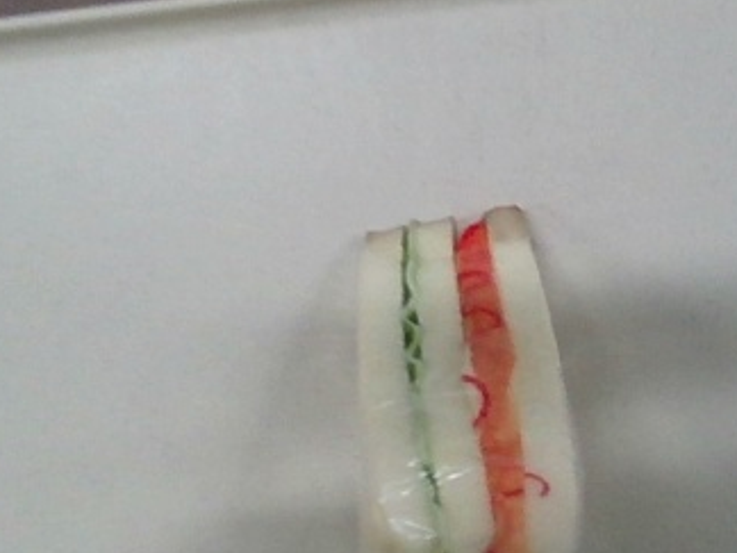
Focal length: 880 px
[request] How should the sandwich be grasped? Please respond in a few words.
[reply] Gently, without squashing it.
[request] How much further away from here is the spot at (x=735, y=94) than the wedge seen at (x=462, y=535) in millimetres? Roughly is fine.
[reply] 39 mm farther.
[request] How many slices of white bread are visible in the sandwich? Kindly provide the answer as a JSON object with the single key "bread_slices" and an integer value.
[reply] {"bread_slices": 3}
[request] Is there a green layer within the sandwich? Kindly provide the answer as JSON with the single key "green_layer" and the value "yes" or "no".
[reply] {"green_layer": "yes"}
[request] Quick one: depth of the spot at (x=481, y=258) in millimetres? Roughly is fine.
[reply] Estimated at 241 mm.
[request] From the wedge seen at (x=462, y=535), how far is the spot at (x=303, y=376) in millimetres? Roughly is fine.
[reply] 77 mm
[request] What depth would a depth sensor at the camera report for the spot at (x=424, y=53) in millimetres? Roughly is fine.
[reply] It's about 251 mm away.
